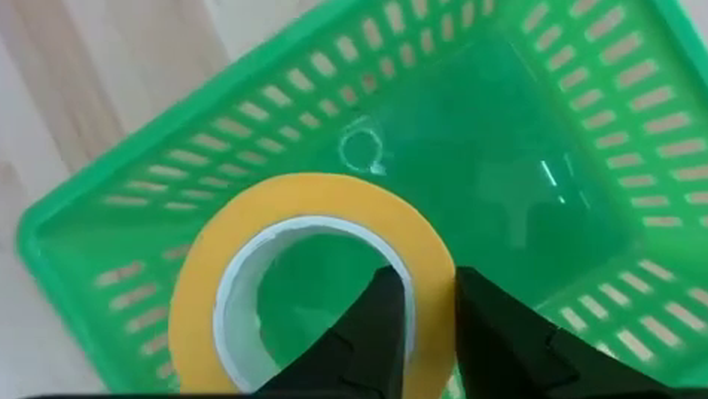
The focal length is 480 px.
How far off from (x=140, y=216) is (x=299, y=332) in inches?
2.67

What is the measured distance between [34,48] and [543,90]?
177 mm

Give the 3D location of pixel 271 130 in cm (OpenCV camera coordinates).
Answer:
(-2.4, -2.0, 14.5)

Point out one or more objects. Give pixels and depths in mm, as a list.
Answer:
- green basket [632, 244]: 156 mm

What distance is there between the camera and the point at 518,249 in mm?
162

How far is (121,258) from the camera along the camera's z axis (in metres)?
0.14

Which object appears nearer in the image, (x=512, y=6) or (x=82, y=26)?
(x=512, y=6)

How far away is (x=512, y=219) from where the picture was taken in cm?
16.2

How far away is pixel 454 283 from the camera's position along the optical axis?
0.332 feet

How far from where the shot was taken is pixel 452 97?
0.525 ft

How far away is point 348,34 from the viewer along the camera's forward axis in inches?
4.64

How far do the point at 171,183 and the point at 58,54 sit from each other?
0.08 m

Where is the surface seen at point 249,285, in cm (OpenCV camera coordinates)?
(-2.4, 2.0, 11.5)

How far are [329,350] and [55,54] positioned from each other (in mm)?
167

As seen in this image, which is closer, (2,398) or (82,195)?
(82,195)

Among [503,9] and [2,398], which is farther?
[2,398]

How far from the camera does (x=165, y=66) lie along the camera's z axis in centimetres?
17.6

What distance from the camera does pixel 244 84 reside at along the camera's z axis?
11.3cm
